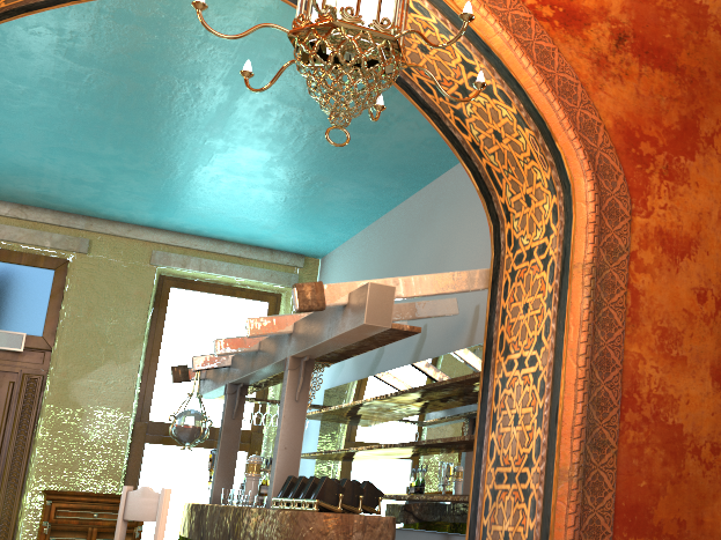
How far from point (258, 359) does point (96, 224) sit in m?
4.71

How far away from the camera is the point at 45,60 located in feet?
26.6

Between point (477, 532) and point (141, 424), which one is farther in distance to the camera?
point (141, 424)

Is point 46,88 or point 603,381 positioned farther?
point 46,88

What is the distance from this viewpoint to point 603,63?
579cm

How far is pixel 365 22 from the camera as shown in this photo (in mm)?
4052

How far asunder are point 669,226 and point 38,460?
8.43 metres

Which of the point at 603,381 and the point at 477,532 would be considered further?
the point at 477,532

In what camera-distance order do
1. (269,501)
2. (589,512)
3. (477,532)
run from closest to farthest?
(589,512), (477,532), (269,501)

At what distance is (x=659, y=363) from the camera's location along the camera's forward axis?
552 centimetres

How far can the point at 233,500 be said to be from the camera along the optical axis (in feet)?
27.6

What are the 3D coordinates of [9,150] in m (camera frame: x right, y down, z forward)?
(-3.32, -1.14, 10.35)

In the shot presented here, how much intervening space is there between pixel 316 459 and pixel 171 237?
3.38 meters

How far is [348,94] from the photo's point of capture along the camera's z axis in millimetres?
4118

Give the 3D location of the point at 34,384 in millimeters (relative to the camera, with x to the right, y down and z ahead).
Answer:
(-3609, 1319, 12084)

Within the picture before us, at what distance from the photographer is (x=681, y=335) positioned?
5.61m

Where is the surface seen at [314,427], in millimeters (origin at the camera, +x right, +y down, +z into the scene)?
(-488, 1894, 12085)

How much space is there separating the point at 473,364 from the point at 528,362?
2.06m

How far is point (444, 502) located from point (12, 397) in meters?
6.21

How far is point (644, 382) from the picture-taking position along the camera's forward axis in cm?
546

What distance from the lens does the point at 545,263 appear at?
5.81 metres

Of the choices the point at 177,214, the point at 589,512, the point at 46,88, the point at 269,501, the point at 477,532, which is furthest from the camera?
the point at 177,214

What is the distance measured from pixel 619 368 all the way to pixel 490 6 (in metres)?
2.19
